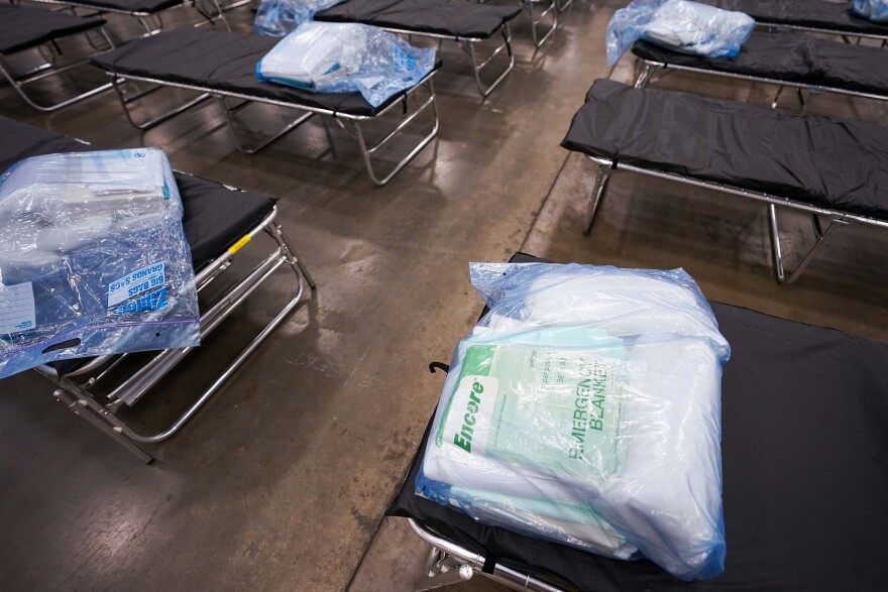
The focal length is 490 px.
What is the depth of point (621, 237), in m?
2.21
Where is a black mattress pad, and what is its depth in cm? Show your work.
Position in the image: (223, 70)
Edges: (96, 57), (396, 100)
Size in pixels = √((396 − 96)² + (100 − 57)²) = 303 px
Actual size ≈ 156.9 cm
Distance from the camera = focal length × actual size ÷ size in pixels = 490 × 156.9 ÷ 303 = 253.7 cm
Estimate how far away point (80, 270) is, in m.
1.49
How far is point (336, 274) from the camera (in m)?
2.15
